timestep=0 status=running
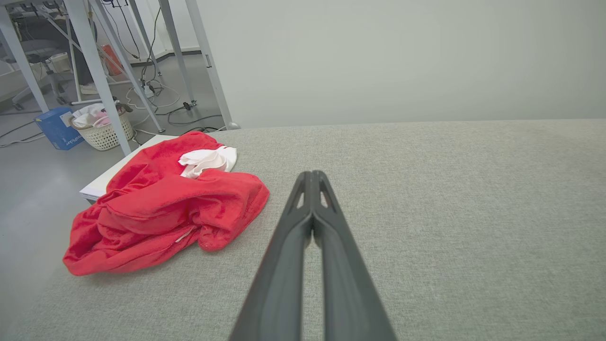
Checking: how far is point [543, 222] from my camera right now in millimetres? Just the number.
236

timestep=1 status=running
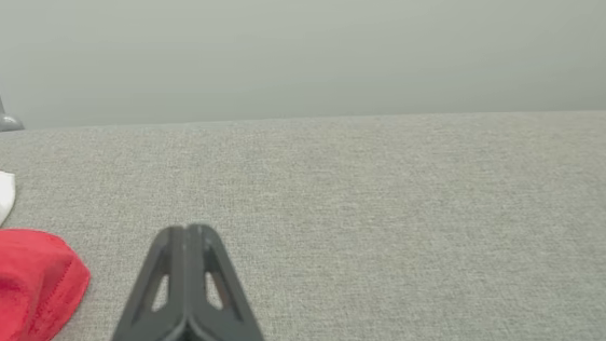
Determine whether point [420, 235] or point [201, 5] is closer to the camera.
point [420, 235]

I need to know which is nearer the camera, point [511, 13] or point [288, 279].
point [288, 279]

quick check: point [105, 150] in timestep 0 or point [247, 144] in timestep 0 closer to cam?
point [247, 144] in timestep 0

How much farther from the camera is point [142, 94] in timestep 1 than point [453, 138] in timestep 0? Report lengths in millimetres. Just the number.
299

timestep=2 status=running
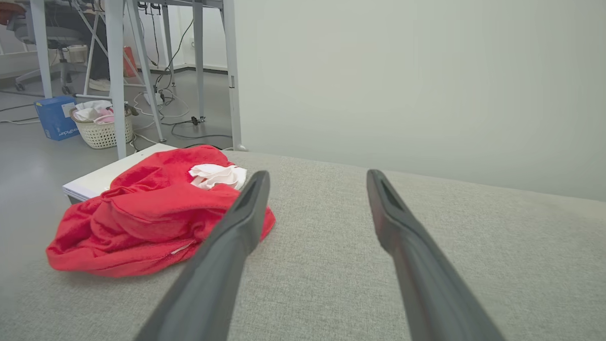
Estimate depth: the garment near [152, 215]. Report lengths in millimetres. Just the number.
224

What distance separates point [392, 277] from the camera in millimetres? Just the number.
256

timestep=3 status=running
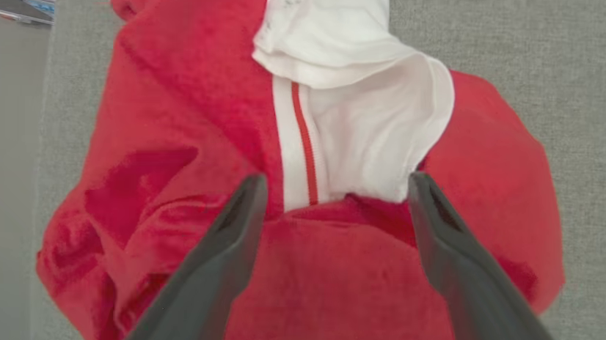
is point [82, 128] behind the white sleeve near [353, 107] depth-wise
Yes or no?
yes

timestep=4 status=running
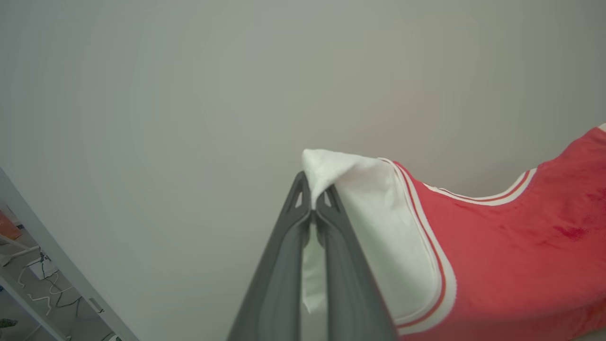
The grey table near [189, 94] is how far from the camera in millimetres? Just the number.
305

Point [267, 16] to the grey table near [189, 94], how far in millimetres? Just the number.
145

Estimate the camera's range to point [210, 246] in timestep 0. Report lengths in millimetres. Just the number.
237

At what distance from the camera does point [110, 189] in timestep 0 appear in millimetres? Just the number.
262

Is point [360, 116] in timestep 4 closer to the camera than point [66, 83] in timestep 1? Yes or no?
yes

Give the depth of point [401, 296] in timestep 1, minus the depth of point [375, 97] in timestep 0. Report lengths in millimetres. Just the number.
-342

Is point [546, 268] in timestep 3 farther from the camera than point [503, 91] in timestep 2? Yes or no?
no

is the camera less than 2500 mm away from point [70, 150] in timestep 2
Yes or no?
yes

